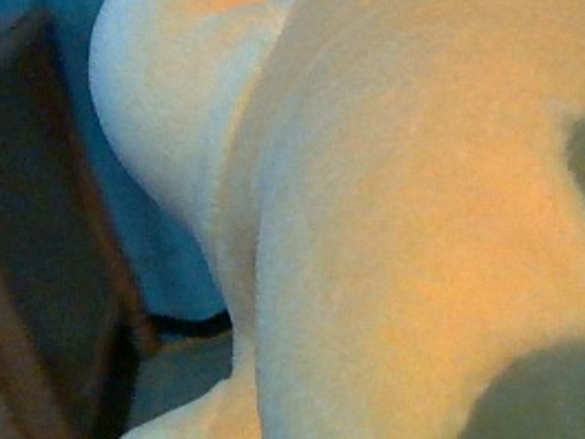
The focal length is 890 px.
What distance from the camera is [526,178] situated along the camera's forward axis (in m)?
0.065

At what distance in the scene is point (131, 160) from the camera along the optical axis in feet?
0.500

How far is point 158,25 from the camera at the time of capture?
0.153 m

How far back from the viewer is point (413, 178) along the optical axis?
6.8 cm

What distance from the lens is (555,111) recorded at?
0.069 meters

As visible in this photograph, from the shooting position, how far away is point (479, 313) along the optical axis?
5.9 cm

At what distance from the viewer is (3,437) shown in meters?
0.851

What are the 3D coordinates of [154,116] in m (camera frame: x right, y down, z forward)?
(-0.022, -0.017, 0.143)

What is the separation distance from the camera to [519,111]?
0.226ft

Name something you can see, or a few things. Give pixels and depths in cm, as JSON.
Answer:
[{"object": "orange-yellow plush animal", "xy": [581, 165], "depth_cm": 6.6}]
